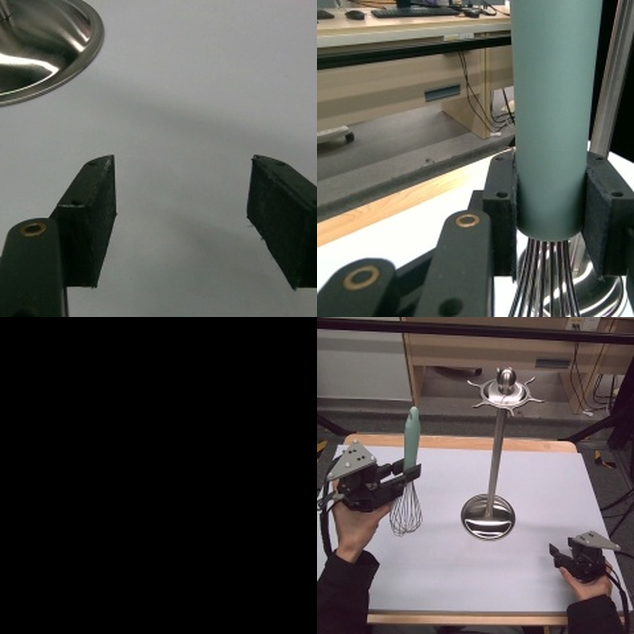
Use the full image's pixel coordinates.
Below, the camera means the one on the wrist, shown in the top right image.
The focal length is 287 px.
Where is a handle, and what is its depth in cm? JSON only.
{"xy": [554, 111], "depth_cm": 7.8}
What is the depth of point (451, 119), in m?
2.164
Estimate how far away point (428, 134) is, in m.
1.955
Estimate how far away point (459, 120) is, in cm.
210.3
